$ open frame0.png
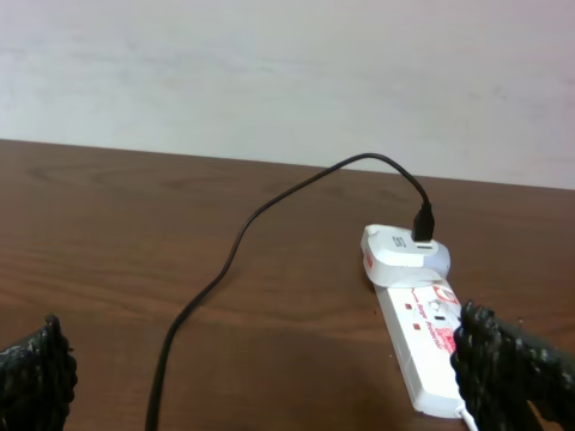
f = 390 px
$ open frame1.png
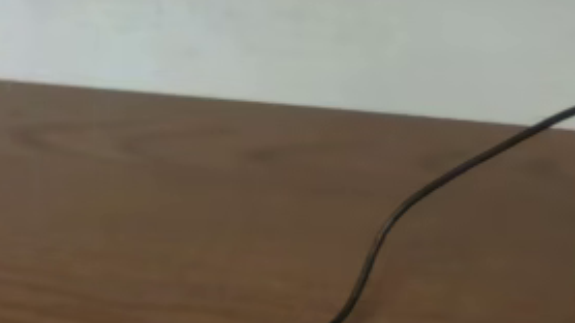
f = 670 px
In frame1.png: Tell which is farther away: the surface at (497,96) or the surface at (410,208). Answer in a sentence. Of the surface at (497,96) and the surface at (410,208), the more remote from the camera is the surface at (497,96).
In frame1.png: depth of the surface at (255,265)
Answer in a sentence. The scene depth at the surface at (255,265) is 41.6 cm.
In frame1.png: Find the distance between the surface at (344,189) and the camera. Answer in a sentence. The camera's distance to the surface at (344,189) comes out to 49.5 cm.
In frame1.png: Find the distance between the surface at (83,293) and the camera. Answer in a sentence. The surface at (83,293) appears at a camera distance of 39.9 cm.
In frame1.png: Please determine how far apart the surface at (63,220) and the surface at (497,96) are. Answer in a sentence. The distance from the surface at (63,220) to the surface at (497,96) is 37.1 cm.
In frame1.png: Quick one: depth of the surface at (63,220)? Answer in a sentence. The surface at (63,220) appears at a camera distance of 46.9 cm.
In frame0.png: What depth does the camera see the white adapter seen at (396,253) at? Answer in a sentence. The estimated depth of the white adapter seen at (396,253) from the camera is 33.8 cm.
